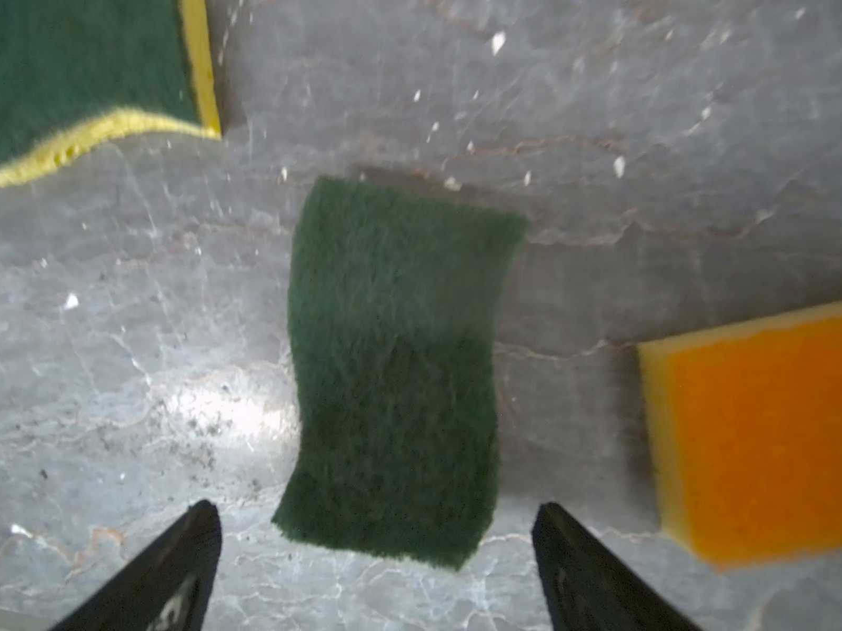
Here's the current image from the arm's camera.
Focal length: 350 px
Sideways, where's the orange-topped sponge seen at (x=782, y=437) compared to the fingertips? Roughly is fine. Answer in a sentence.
I'd say 128 millimeters right.

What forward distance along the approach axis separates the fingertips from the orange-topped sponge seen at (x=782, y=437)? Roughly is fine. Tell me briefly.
Looks like 24 millimeters.

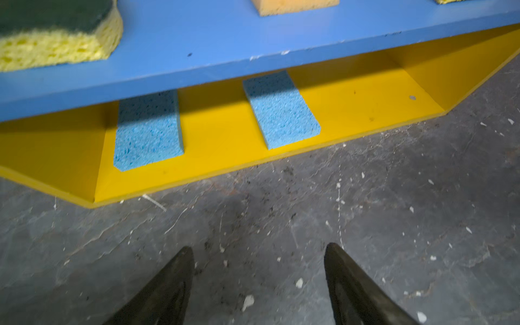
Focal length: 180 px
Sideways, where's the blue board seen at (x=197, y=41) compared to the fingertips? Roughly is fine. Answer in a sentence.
I'd say 44 millimeters left.

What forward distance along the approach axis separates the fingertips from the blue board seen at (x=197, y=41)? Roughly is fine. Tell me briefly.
Looks like 89 millimeters.

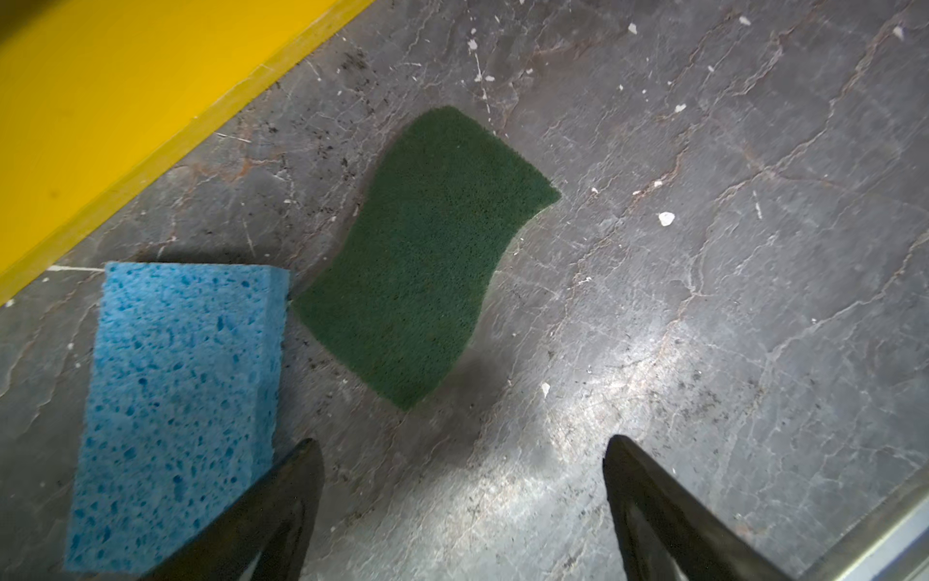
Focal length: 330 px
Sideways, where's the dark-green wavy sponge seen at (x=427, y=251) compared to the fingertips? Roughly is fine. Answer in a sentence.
I'd say 15 millimeters left.

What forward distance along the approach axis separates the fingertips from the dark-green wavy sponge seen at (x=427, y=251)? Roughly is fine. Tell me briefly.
Looks like 64 millimeters.

